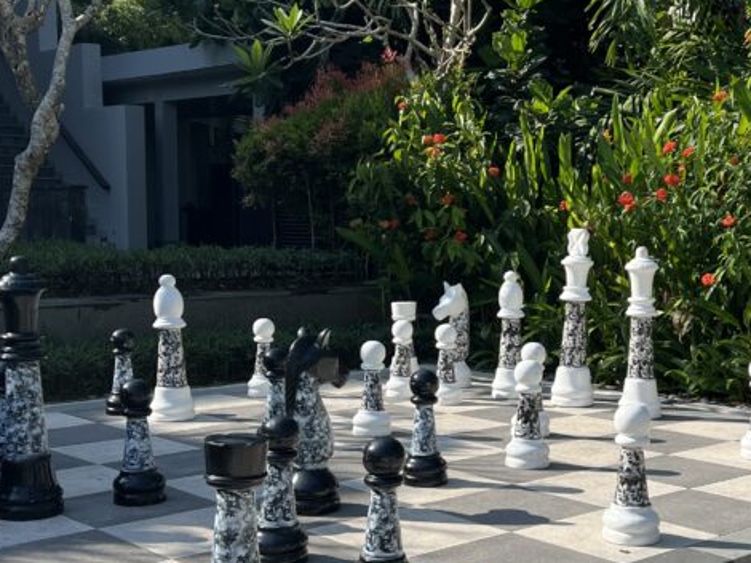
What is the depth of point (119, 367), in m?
5.516
